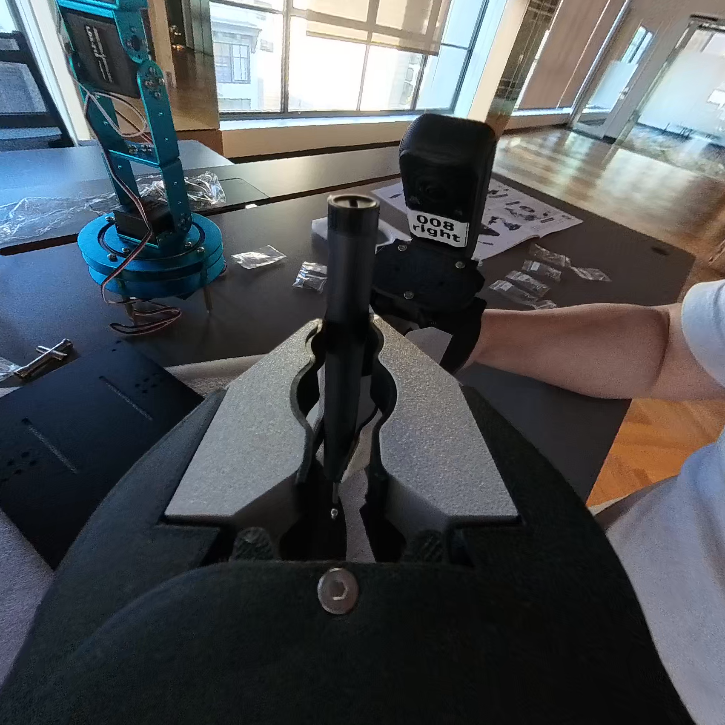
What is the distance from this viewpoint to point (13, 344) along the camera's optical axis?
289 millimetres

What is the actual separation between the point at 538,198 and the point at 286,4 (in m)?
3.914

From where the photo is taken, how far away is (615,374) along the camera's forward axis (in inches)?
14.19

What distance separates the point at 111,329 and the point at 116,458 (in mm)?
149

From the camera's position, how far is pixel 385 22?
3932 millimetres

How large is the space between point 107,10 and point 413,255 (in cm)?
24.1

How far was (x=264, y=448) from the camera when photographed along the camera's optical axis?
0.252ft

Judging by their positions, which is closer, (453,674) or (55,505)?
(453,674)

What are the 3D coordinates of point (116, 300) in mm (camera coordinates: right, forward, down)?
(-260, 348, -65)

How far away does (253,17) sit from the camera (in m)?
3.011

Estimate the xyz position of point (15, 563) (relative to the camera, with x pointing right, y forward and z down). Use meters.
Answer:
(-0.198, 0.190, 0.114)

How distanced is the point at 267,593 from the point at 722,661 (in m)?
0.262

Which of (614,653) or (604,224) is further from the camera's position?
(604,224)

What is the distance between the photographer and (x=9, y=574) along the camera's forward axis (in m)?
0.186

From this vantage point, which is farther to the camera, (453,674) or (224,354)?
(224,354)

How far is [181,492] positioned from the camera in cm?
6.8

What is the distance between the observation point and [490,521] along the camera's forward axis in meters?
0.065

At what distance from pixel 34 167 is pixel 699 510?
81.05 inches

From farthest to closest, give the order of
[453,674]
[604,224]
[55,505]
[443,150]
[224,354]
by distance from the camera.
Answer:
[604,224] → [224,354] → [55,505] → [443,150] → [453,674]

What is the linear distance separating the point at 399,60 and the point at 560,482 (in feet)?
19.412

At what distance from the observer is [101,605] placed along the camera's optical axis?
2.04 inches

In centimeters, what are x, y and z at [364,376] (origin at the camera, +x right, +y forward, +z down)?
(0.0, 17.1, 0.7)

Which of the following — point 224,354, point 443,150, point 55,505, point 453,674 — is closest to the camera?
point 453,674
